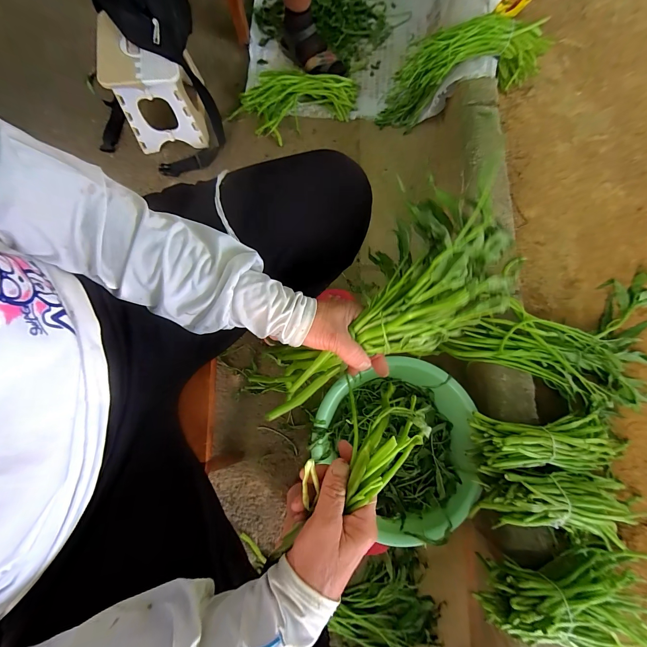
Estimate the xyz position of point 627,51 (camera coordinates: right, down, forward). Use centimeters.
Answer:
(90.3, -80.5, 85.1)

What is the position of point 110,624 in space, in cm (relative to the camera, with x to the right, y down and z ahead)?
(-16.7, 23.7, 23.5)

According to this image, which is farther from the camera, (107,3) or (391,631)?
(107,3)

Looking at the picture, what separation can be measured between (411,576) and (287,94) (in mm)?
1276

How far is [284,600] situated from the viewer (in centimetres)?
22.1

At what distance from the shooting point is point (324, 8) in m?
0.91

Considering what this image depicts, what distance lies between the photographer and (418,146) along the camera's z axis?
83.7 centimetres

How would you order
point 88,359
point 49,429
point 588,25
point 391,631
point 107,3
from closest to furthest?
1. point 49,429
2. point 88,359
3. point 391,631
4. point 107,3
5. point 588,25

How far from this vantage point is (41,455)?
7.90 inches

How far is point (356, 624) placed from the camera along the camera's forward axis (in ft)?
1.97

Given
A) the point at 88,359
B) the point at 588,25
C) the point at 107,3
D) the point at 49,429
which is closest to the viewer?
the point at 49,429

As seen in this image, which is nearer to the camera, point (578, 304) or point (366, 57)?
point (578, 304)

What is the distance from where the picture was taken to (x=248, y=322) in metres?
0.33

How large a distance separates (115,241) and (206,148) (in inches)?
28.94

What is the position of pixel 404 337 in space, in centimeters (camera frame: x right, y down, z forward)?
(8.8, 1.5, 31.3)

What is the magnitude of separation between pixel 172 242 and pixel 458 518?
663 mm

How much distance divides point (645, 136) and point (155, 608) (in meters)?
1.39

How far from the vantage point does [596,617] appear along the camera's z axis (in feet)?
1.50

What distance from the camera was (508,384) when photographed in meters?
0.59

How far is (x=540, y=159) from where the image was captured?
777 millimetres

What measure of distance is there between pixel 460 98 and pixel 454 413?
2.628 feet

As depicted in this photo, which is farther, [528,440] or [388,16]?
[388,16]

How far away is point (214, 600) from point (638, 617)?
711mm
